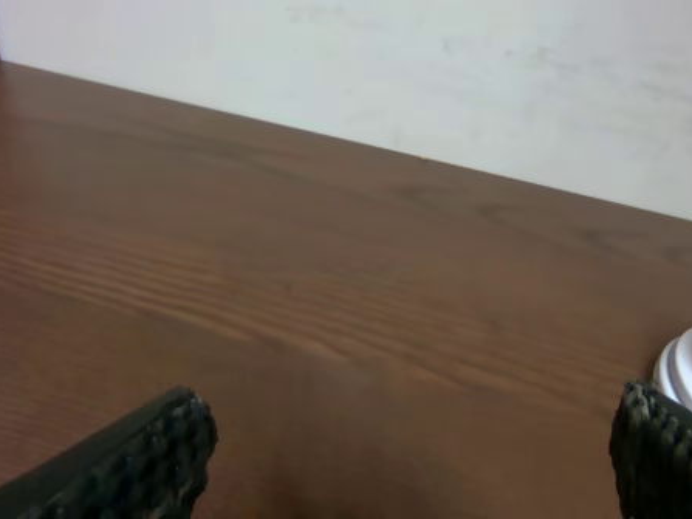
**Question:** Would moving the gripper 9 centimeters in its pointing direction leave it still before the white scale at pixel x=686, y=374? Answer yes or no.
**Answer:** Yes.

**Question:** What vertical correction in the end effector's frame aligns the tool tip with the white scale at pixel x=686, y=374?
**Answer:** Down by 14.6 centimeters.

